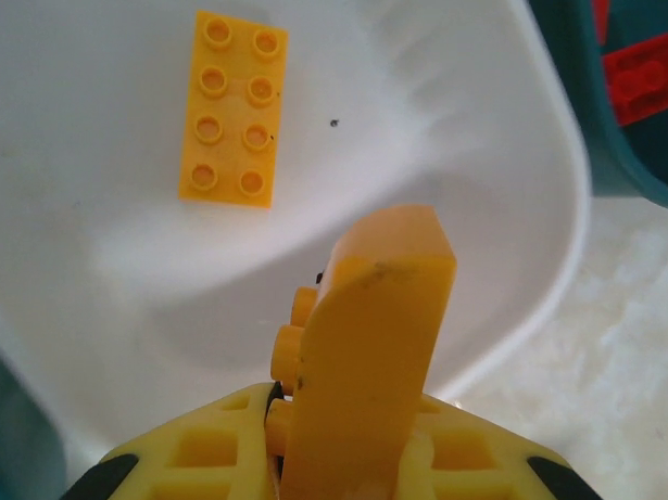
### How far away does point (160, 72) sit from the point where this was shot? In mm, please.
156 mm

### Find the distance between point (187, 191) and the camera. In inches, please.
5.6 in

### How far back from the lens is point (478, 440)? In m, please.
0.067 m

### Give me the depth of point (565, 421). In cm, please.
21.8 cm

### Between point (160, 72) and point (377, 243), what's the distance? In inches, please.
5.2 in

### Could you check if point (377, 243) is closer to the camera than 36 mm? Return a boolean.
false

